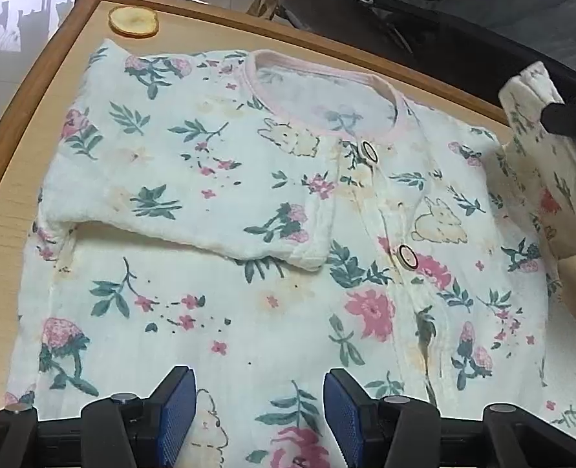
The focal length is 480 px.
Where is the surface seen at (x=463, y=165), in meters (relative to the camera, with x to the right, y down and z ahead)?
(0.129, -0.051, 0.340)

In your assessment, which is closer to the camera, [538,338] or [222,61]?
[538,338]

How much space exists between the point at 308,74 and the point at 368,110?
52 mm

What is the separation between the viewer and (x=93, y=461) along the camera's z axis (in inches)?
2.75

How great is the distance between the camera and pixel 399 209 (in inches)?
10.95

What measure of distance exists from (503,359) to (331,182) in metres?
0.14

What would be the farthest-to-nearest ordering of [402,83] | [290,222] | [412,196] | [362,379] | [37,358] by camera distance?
[402,83] > [412,196] > [290,222] > [362,379] > [37,358]

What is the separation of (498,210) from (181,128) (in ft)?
0.72

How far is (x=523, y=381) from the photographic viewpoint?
9.07 inches

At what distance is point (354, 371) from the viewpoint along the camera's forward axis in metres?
0.21

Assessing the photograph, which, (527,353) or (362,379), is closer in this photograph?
(362,379)

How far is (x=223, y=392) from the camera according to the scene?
176 mm

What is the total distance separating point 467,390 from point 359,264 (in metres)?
0.09

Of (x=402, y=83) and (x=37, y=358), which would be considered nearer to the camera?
(x=37, y=358)

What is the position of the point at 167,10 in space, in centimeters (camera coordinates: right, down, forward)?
(-9.1, -17.5, 34.1)

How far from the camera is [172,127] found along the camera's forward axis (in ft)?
0.83

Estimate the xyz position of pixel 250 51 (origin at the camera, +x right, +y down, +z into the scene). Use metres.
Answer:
(-0.027, -0.136, 0.343)

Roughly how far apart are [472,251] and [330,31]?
379 millimetres

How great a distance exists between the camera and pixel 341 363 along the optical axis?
0.676ft

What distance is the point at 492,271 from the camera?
28.3 cm

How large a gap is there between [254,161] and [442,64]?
416 millimetres

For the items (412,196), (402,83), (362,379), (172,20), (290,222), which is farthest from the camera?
(402,83)

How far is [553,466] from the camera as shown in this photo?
71 millimetres
